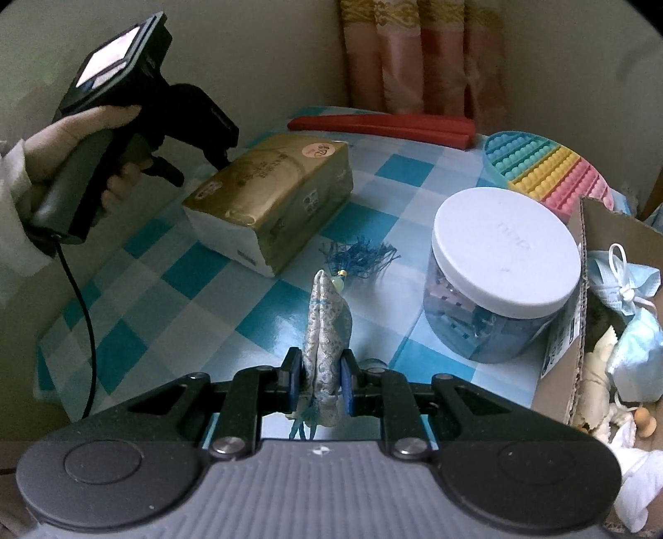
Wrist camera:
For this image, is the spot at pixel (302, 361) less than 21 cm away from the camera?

yes

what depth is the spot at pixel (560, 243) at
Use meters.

I'd say 0.146 m.

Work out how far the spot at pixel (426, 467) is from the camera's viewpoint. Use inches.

1.9 in or so.

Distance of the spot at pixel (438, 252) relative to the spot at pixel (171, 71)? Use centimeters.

~36.5 cm

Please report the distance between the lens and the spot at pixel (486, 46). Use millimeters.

About 528 mm from the camera.

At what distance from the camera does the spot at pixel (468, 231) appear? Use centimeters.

16.2 cm, roughly.

